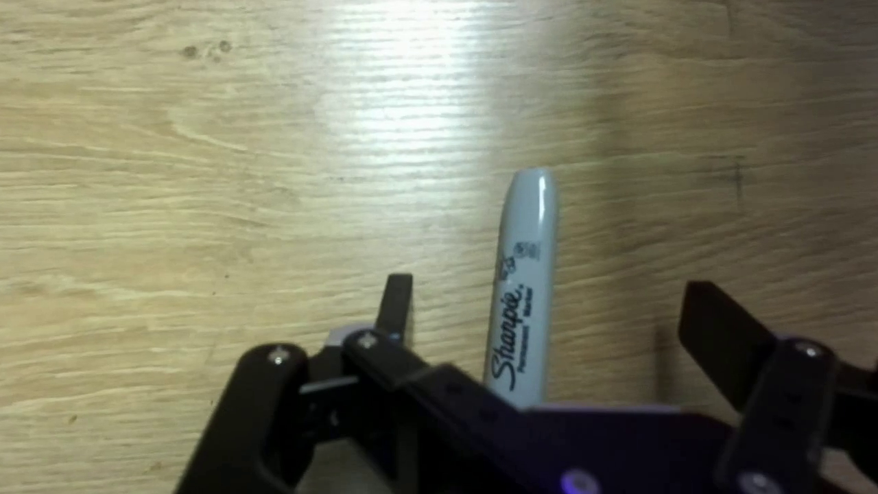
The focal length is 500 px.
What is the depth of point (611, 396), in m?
0.175
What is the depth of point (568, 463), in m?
0.072
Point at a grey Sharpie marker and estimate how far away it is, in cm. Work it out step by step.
Location: (522, 289)
Edges: (494, 285), (551, 289)
Apparent size = sqrt((551 - 494)**2 + (289 - 285)**2) = 57 px
Actual size ~ 1.9 cm
Distance from the camera = focal length * actual size / apparent size = 500 * 1.9 / 57 = 16.7 cm
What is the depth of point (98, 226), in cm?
16.7
